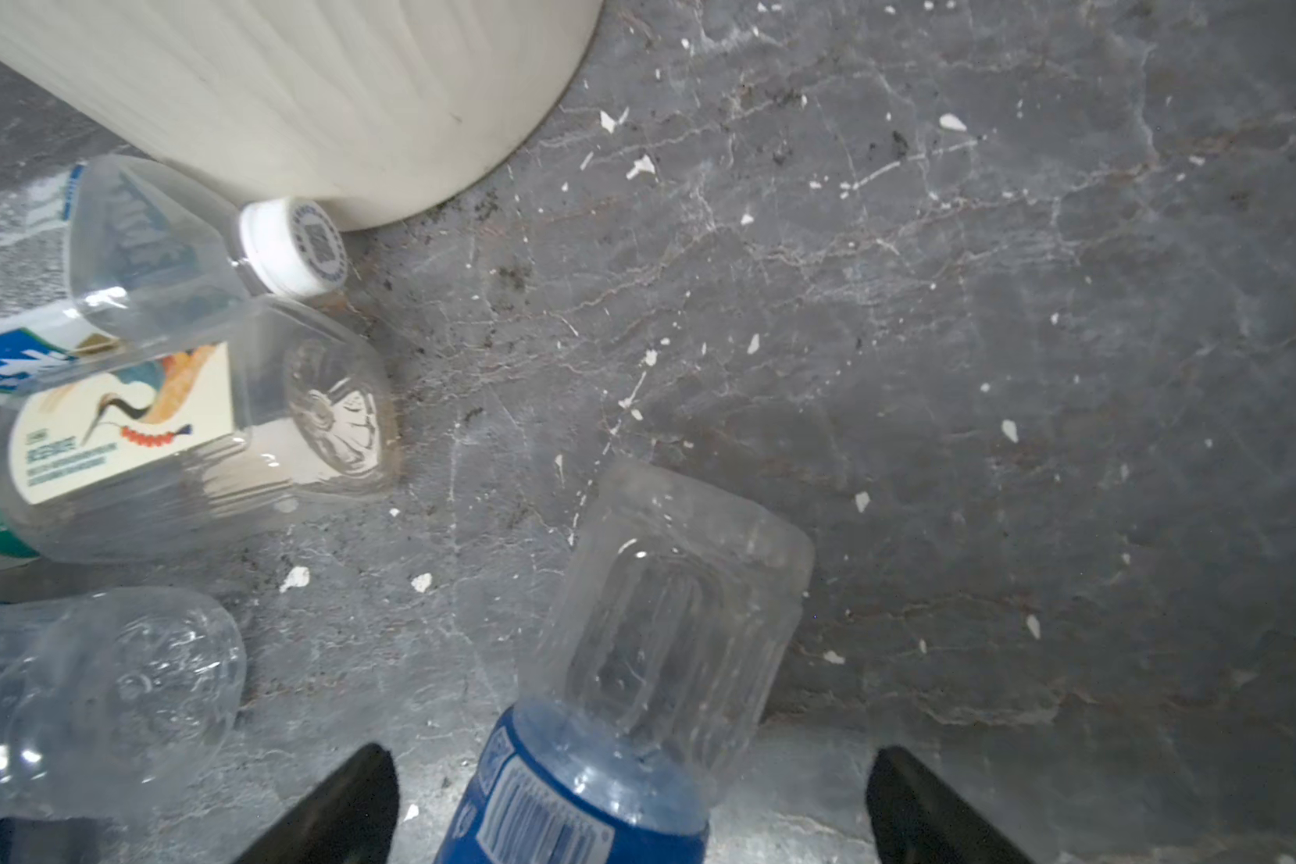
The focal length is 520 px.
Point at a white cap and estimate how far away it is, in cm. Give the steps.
Position in the image: (290, 236)
Opposite edges: (248, 260), (339, 232)
Apparent size = √((339 − 248)² + (260 − 232)²) = 95 px
Actual size ≈ 3.1 cm
Depth = focal length × actual size ÷ apparent size = 520 × 3.1 ÷ 95 = 17.0 cm
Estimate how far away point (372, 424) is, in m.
0.19
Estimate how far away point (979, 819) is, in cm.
7.3
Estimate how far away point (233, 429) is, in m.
0.14
